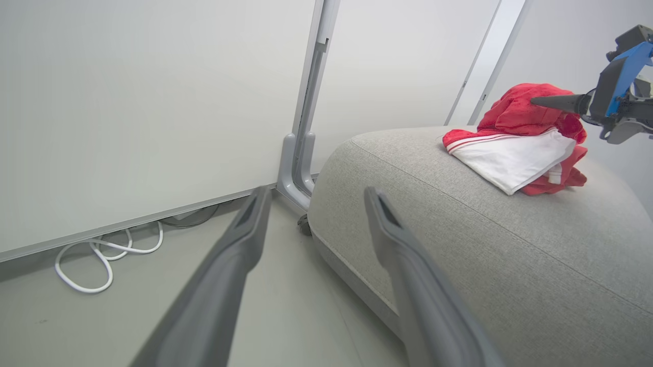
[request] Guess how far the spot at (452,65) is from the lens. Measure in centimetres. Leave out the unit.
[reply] 116.8
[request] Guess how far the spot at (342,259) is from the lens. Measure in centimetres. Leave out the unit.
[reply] 49.7
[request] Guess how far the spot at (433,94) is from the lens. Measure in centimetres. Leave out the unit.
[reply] 119.8
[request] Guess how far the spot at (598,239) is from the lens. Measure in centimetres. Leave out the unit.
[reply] 29.0
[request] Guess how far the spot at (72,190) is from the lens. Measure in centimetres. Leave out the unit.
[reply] 42.2
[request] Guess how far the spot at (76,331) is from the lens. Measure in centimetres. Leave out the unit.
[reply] 38.5
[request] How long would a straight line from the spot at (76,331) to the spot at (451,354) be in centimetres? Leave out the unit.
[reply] 59.9
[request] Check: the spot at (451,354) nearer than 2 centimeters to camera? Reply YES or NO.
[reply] NO
